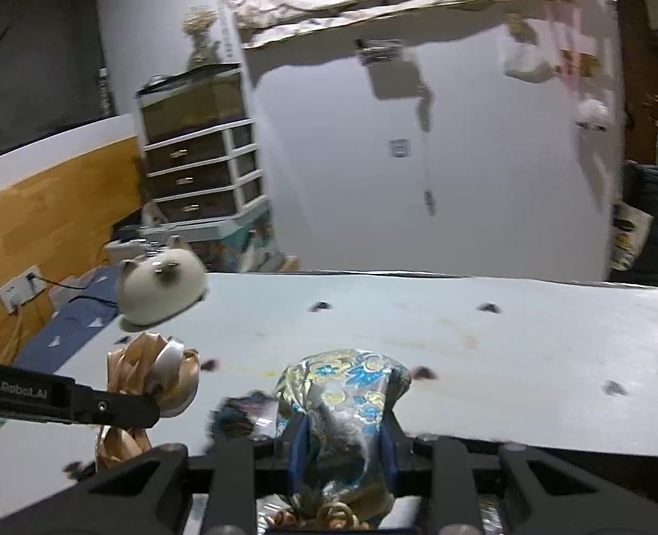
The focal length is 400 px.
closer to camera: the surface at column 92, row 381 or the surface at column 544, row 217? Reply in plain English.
The nearer to the camera, of the surface at column 92, row 381 and the surface at column 544, row 217, is the surface at column 92, row 381.

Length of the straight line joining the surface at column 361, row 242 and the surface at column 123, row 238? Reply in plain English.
Between the surface at column 361, row 242 and the surface at column 123, row 238, the distance is 33.1 inches.

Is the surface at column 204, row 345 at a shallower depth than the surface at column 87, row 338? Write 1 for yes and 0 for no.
1

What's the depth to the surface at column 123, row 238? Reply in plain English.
From the look of it, the surface at column 123, row 238 is 51.0 inches from the camera.

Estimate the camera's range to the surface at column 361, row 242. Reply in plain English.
The surface at column 361, row 242 appears at a camera distance of 52.6 inches.

